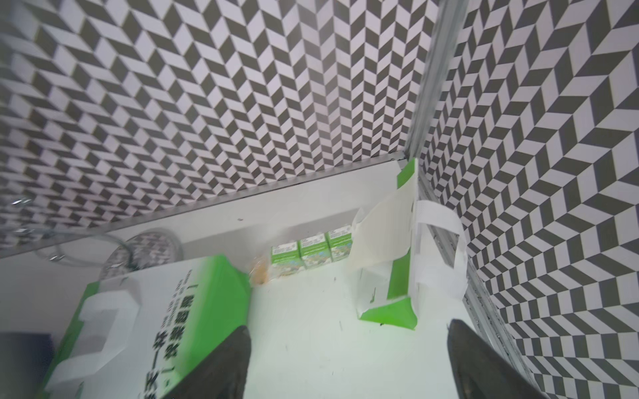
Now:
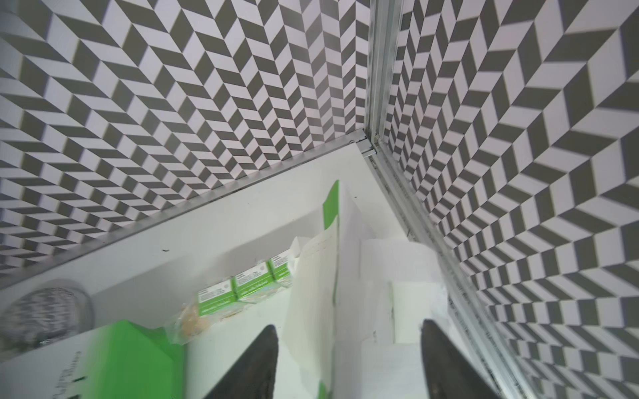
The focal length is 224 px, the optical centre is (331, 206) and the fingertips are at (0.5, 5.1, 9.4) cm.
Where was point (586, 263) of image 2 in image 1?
[576, 257]
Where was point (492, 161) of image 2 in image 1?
[509, 179]
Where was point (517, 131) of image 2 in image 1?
[528, 156]
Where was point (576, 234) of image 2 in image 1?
[569, 234]
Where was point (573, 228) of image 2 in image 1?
[567, 229]
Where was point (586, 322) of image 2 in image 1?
[577, 309]
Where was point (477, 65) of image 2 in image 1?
[502, 110]
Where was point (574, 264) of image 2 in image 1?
[567, 259]
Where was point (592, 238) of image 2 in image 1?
[579, 236]
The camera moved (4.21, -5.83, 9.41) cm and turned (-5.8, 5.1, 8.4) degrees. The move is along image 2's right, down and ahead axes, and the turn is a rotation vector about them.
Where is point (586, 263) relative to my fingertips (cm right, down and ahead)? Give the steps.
Same point in image 1: (576, 257)
Lens distortion: small
With the camera's turn undone = (576, 257) rotated by (5.8, -5.1, -8.4) degrees = (537, 199)
Parallax in y = 199 - 263 = -64 px
Pixels from centre = 199 - 206 = -7 px
Depth = (focal length * move down - pixels from centre * move ahead) / parallax = (224 * (-5.83) - (-7) * 9.41) / (-64) = (-1305.92 - (-65.87)) / (-64) = -1240.05 / (-64) = 19.4 cm
Right of the camera ~ 22.2 cm
Down from the camera ~ 4.6 cm
Offset = (right, down, depth) - fingertips = (22.2, 4.6, 19.4) - (0.5, 5.1, 9.4) = (21.7, -0.5, 10.0) cm
Between the fingers? no
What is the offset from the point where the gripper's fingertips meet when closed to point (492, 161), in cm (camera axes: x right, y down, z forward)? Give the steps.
Same point in image 1: (509, 179)
Lens distortion: small
With the camera's turn undone = (509, 179) rotated by (5.8, -5.1, -8.4) degrees = (475, 135)
Parallax in y = 135 - 161 = -26 px
Pixels from centre = 135 - 206 = -71 px
Depth = (focal length * move down - pixels from centre * move ahead) / parallax = (224 * (-5.83) - (-71) * 9.41) / (-26) = (-1305.92 - (-668.11)) / (-26) = -637.81 / (-26) = 24.5 cm
Right of the camera ~ 17.6 cm
Down from the camera ~ -4.7 cm
Offset = (right, down, depth) - fingertips = (17.6, -4.7, 24.5) - (0.5, 5.1, 9.4) = (17.1, -9.8, 15.1) cm
Between the fingers? no
